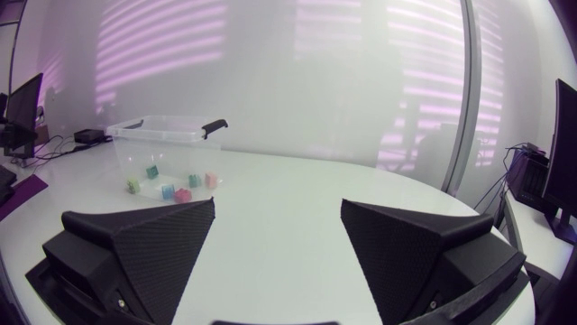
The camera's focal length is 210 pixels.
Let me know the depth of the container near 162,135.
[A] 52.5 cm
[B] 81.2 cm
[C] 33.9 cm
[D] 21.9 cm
[C]
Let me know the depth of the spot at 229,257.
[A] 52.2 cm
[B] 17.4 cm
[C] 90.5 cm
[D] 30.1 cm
[D]
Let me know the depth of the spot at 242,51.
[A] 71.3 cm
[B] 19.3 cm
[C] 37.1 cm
[A]
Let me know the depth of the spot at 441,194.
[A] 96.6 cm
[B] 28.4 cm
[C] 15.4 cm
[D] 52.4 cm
[D]
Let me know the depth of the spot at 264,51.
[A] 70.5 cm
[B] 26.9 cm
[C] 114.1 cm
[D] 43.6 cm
[A]
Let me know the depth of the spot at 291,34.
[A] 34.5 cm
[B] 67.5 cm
[B]
